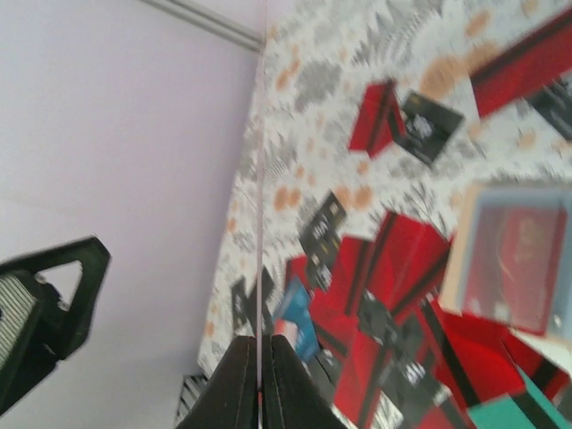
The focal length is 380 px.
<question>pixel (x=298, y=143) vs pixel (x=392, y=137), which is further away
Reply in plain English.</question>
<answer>Between pixel (x=298, y=143) and pixel (x=392, y=137), the greater distance from the camera belongs to pixel (x=298, y=143).</answer>
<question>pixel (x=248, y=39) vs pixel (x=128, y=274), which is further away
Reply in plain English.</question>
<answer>Between pixel (x=248, y=39) and pixel (x=128, y=274), the greater distance from the camera belongs to pixel (x=248, y=39).</answer>
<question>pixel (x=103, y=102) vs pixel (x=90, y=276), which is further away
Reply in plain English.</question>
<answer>Between pixel (x=103, y=102) and pixel (x=90, y=276), the greater distance from the camera belongs to pixel (x=103, y=102).</answer>
